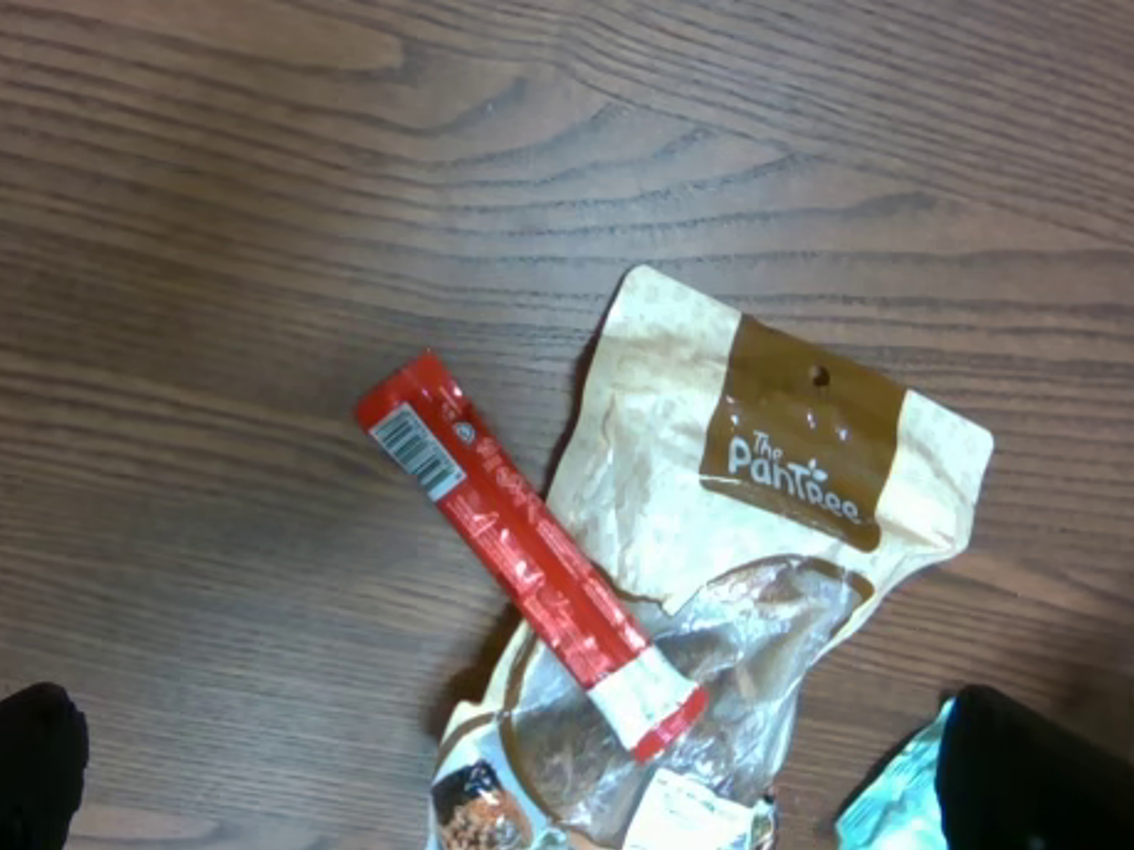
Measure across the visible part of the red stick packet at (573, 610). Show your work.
Actual span ≈ 16.0 cm
Edges: (387, 378), (676, 738)
Span in the image = √((676 − 387)² + (738 − 378)²) = 462 px
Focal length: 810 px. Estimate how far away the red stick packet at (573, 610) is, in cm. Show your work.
Depth = focal length × actual span / span in the image = 810 × 16.0 / 462 = 28.1 cm
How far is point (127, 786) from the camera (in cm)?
29.7
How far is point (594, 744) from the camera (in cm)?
28.4
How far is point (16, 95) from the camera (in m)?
0.240
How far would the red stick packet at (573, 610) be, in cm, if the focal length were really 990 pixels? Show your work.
Depth = focal length × actual span / span in the image = 990 × 16.0 / 462 = 34.3 cm
